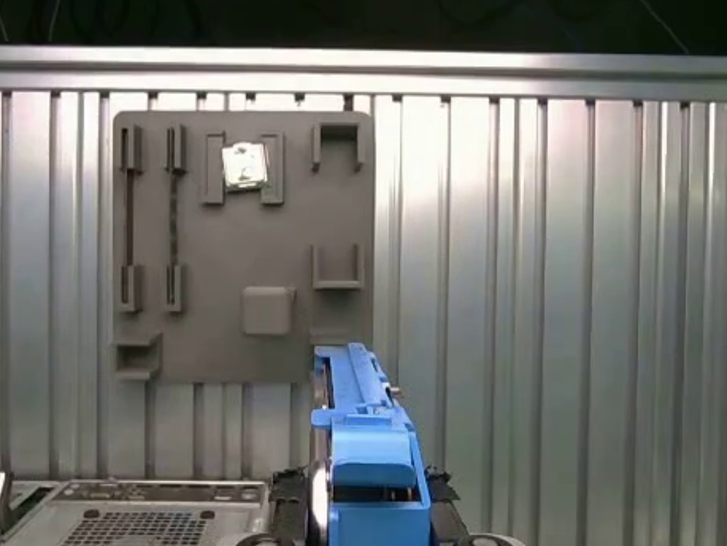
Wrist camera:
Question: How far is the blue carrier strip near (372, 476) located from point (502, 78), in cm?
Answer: Just about 45.0 cm.

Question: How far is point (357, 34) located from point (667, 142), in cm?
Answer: Just about 90.9 cm.

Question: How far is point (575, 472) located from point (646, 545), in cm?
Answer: Just about 8.7 cm.

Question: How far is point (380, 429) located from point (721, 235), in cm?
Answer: Just about 49.3 cm.

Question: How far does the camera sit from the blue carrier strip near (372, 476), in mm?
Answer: I'd estimate 133 mm.

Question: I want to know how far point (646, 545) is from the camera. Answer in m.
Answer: I'd say 0.538 m.

